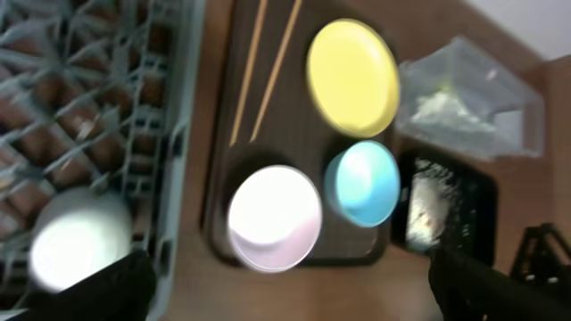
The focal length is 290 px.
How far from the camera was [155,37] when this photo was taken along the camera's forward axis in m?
0.32

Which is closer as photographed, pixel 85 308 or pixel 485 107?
pixel 85 308

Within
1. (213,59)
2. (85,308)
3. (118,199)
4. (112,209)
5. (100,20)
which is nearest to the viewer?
(85,308)

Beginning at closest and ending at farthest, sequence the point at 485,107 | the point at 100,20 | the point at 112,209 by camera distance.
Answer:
the point at 112,209 → the point at 100,20 → the point at 485,107

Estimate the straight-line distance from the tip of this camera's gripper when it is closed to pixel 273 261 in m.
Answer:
0.27

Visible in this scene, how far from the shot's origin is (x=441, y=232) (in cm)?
55.3

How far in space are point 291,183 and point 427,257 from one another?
13.25 inches

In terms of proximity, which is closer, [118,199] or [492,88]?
[118,199]

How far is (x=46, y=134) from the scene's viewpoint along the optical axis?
0.27 m

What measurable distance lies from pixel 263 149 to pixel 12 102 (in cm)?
25.4

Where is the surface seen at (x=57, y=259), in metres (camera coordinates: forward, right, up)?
(0.192, -0.154, -0.066)

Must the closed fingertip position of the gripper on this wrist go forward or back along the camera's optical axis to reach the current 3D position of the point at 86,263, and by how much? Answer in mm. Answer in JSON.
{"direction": "forward", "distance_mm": 107}

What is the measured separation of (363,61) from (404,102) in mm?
112

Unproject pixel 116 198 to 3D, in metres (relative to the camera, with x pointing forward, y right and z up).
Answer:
(0.270, -0.160, -0.035)

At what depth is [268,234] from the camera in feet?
1.23

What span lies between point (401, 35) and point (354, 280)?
449 millimetres

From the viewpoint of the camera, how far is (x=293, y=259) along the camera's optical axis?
0.35 meters

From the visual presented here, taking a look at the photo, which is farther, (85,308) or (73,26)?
(73,26)

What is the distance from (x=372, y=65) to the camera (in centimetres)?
48.9

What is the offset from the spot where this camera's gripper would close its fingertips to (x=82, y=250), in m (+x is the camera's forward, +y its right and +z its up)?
(0.105, -0.142, -0.029)

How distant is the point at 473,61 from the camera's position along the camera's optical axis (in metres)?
0.50

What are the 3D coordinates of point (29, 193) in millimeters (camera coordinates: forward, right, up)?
(265, -238, -31)

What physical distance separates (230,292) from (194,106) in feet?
0.75

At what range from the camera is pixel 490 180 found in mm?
601

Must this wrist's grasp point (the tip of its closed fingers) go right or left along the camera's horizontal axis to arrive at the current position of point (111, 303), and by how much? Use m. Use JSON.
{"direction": "left", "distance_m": 0.048}

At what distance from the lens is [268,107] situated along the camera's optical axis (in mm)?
394

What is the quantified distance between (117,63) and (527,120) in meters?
0.75
